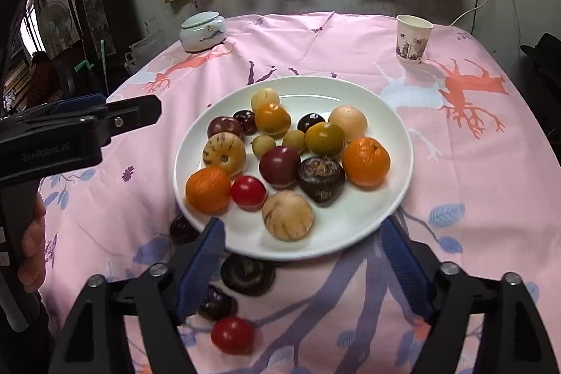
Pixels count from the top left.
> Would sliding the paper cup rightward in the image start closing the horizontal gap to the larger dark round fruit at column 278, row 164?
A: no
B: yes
A
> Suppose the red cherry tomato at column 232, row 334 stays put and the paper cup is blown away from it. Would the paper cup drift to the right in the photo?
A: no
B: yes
B
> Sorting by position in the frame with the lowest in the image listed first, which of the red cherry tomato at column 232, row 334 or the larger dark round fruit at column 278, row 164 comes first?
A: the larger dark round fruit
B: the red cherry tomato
B
